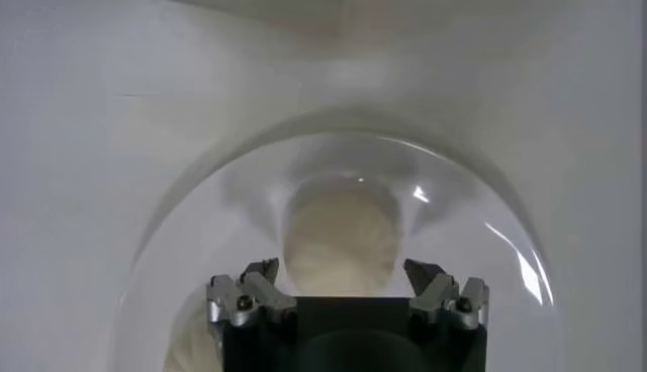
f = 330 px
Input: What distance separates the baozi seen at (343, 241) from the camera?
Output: 24.3 cm.
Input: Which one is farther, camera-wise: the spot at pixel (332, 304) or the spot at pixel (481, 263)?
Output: The spot at pixel (481, 263).
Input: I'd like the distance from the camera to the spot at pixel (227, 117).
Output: 25.1 cm.
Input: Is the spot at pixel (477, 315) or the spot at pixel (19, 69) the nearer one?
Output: The spot at pixel (477, 315).
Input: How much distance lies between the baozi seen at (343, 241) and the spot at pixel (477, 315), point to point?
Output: 11.4 cm.
